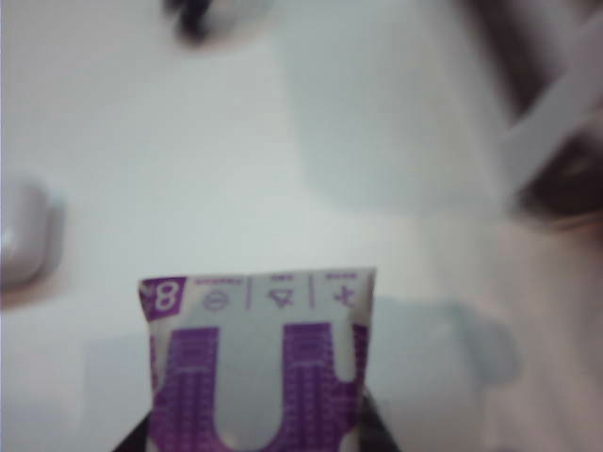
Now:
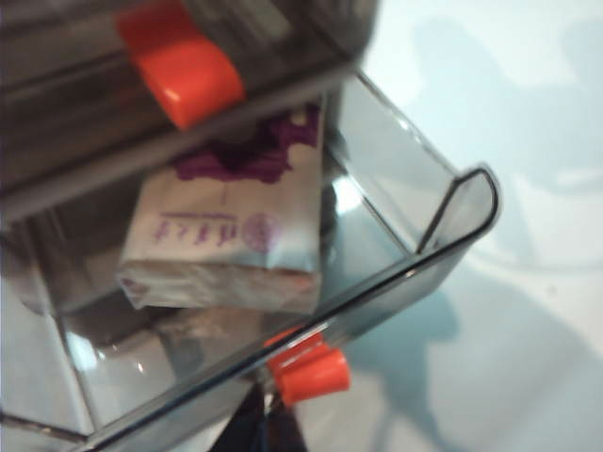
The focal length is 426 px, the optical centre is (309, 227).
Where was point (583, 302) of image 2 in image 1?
out of view
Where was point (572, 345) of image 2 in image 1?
out of view
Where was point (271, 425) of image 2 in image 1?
on the gripper
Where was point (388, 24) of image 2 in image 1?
out of view
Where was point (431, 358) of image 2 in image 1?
out of view
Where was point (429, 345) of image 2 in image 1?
out of view
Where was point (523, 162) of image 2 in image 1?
out of view
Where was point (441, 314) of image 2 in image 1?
out of view
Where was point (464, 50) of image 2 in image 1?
out of view
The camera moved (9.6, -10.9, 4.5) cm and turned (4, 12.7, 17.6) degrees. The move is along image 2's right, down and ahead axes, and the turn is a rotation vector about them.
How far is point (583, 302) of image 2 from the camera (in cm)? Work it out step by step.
Same point in image 1: out of view, so can't triangulate
Estimated depth ≈ 20.8 cm
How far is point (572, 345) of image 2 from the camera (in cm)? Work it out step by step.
Same point in image 1: out of view, so can't triangulate
Estimated depth ≈ 19.7 cm
